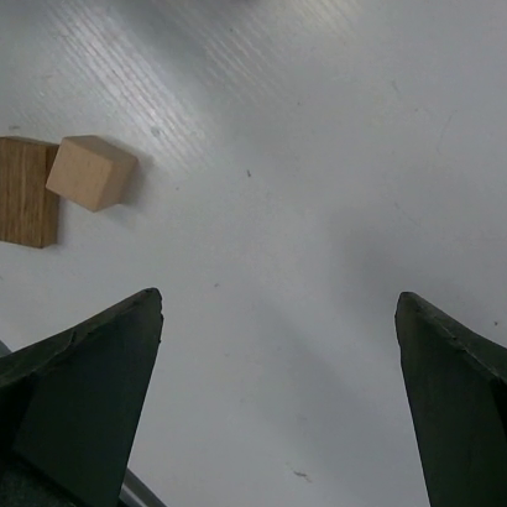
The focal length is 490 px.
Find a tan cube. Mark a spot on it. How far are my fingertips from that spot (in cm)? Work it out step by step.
Where the fingertips would meet: pixel (276, 301), depth: about 14.9 cm
Tan cube: pixel (90, 172), depth: about 24.8 cm
Ahead = object depth - fingertip depth = 24.8 - 14.9 = 9.9 cm
Right of the fingertips: about -9.9 cm
Down from the fingertips: about -5.3 cm
Total distance = sqrt(ahead^2 + right^2 + down^2) = sqrt(9.9^2 + (-9.9)^2 + (-5.3)^2) = 15.0 cm
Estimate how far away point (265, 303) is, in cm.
28.7
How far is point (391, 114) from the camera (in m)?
0.255
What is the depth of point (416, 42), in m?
0.246
